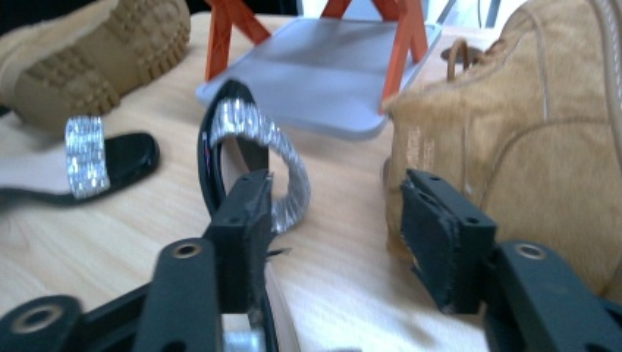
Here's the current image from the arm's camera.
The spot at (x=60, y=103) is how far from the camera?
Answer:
362 mm
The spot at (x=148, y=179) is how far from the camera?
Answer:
307 mm
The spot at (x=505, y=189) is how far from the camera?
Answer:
146 mm
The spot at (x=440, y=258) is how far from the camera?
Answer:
78 mm
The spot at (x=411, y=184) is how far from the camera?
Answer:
101 mm
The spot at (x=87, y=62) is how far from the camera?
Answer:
382 mm
